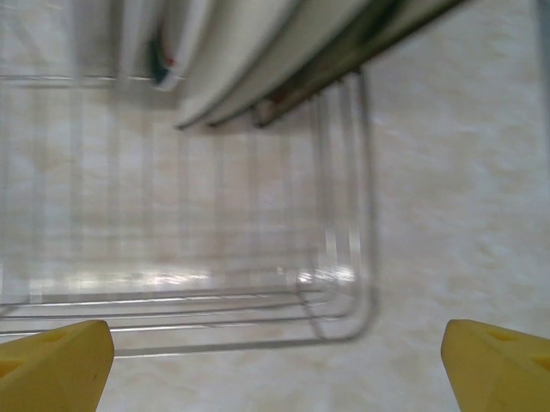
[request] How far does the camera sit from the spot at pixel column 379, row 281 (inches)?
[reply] The depth is 12.5 in.
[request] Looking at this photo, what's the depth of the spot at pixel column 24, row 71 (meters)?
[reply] It's 0.314 m away.
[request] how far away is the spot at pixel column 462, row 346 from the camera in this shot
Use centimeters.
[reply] Roughly 8.5 cm from the viewpoint.
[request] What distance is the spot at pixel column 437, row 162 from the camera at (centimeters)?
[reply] It's about 33.4 cm away.
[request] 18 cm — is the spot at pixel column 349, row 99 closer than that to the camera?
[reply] No
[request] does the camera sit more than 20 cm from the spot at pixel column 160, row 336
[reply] Yes
